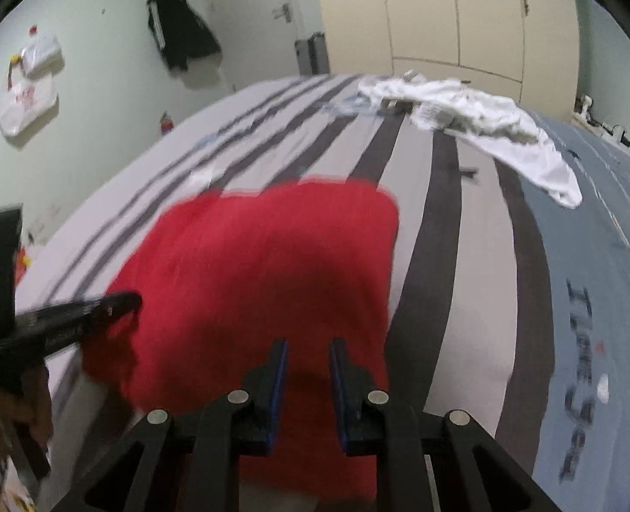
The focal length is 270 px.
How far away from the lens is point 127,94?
1282mm

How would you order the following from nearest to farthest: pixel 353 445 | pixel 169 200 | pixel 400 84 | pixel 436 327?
pixel 353 445, pixel 436 327, pixel 169 200, pixel 400 84

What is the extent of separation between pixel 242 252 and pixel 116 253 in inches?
9.31

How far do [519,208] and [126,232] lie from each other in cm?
52.4

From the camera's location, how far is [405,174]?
0.306m

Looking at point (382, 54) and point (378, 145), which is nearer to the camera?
point (378, 145)

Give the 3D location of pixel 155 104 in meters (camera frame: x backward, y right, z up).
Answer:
(-1.537, -1.226, 1.216)

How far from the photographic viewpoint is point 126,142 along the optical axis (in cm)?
142.4

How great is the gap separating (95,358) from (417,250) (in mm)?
299

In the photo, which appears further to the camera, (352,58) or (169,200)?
(352,58)

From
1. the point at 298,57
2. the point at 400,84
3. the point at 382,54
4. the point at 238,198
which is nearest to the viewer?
the point at 238,198

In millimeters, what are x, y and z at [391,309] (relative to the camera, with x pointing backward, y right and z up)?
(-183, 55, -38)

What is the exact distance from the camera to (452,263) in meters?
0.202

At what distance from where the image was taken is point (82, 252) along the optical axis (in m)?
0.317

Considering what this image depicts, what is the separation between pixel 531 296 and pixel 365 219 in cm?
16.0

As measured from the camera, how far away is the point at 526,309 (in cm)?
15.9

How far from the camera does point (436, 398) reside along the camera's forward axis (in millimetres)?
133

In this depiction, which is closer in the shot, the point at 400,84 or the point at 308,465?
the point at 308,465

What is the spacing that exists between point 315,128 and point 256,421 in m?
0.485

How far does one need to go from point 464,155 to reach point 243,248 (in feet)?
1.125

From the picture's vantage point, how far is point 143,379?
139 mm

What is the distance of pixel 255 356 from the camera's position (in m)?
0.141

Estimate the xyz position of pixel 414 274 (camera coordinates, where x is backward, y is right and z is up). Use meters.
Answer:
(-0.201, 0.079, -0.014)
